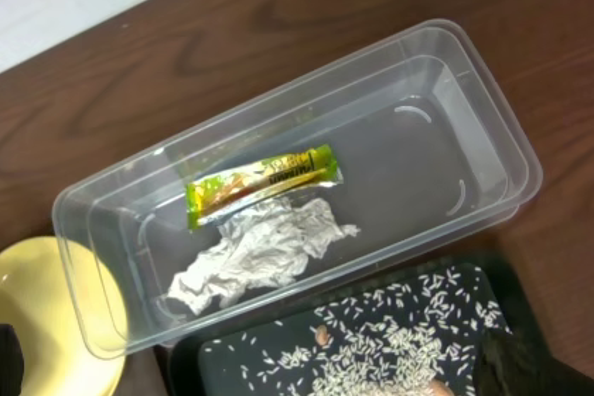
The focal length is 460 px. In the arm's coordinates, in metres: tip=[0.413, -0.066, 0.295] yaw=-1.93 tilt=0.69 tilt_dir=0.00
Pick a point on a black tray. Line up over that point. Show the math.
Black tray: pixel (184, 371)
Going straight down, the gripper lands at: (344, 315)
Gap right in the picture ≈ -0.138 m
Gap up in the picture ≈ -0.050 m
Picture right, in the arm's axes = (cos(yaw), sin(yaw)) = (cos(-1.93), sin(-1.93)) = (-0.352, -0.936)
Picture up, in the arm's axes = (-sin(yaw), cos(yaw)) = (0.936, -0.352)
Move = gap right · picture right + gap up · picture up = -0.138 · (-0.352, -0.936) + (-0.050) · (0.936, -0.352) = (0.002, 0.147) m
New position = tip + move = (0.413, -0.066) + (0.002, 0.147) = (0.415, 0.081) m
Length of the move = √(0.002² + 0.147²) = 0.147 m
Already lined up (within 0.02 m)? 0.147 ≥ 0.02, so no
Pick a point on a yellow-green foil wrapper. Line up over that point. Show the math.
Yellow-green foil wrapper: pixel (232, 188)
Going straight down, the gripper lands at: (344, 315)
Gap right in the picture ≈ -0.088 m
Gap up in the picture ≈ 0.106 m
Picture right, in the arm's axes = (cos(yaw), sin(yaw)) = (cos(-1.93), sin(-1.93)) = (-0.352, -0.936)
Picture up, in the arm's axes = (-sin(yaw), cos(yaw)) = (0.936, -0.352)
Move = gap right · picture right + gap up · picture up = -0.088 · (-0.352, -0.936) + 0.106 · (0.936, -0.352) = (0.130, 0.045) m
New position = tip + move = (0.413, -0.066) + (0.130, 0.045) = (0.543, -0.021) m
Length of the move = √(0.130² + 0.045²) = 0.138 m
Already lined up (within 0.02 m)? 0.138 ≥ 0.02, so no
